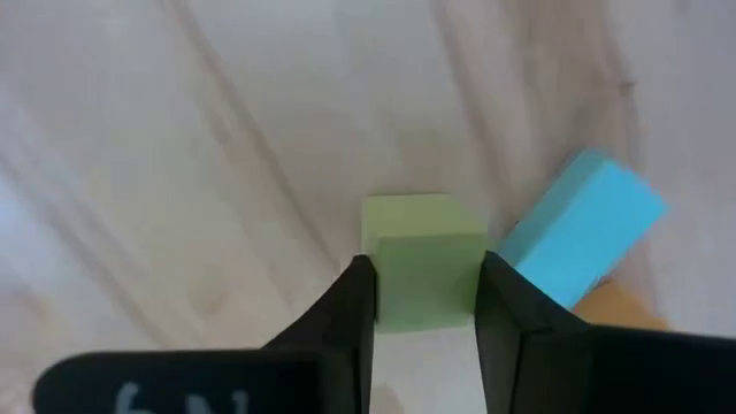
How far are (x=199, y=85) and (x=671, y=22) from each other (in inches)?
5.54

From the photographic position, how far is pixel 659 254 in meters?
0.144

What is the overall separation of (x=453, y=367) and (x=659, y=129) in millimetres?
117

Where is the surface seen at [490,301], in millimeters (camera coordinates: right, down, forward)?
(24, 19, 76)

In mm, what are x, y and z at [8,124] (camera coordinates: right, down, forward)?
(-106, -25, 109)

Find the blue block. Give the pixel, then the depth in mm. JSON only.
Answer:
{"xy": [581, 224], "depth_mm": 119}

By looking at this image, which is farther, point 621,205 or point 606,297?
point 606,297

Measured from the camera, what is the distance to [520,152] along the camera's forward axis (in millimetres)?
124

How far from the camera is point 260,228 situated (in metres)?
0.128

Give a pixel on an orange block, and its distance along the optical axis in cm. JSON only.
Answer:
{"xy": [604, 301], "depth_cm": 14.0}

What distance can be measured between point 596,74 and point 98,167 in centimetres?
15.7

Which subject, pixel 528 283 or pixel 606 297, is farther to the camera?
pixel 606 297

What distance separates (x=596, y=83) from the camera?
0.116 m

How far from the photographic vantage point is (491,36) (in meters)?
0.109

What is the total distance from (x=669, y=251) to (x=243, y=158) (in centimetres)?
16.1

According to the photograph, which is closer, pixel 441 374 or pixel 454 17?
pixel 454 17

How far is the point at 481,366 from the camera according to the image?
7.8 cm

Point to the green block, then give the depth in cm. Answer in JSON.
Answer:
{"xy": [422, 248], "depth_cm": 9.6}

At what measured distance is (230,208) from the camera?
0.124 metres

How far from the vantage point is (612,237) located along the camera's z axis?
0.406 feet
